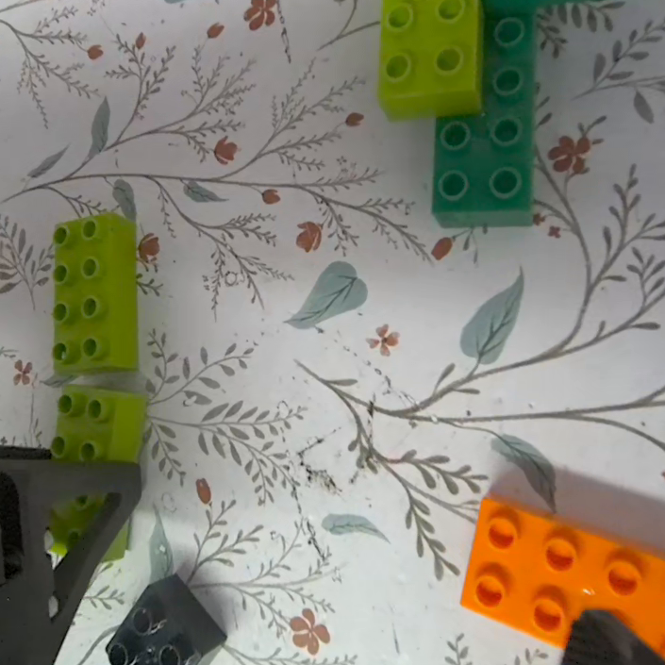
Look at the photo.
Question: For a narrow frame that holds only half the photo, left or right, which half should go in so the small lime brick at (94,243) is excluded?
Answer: right

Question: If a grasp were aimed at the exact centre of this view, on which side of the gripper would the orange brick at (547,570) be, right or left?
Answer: right

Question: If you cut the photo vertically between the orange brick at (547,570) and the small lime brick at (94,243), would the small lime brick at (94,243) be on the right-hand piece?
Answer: no

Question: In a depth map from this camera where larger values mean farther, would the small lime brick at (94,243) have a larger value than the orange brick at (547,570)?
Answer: yes

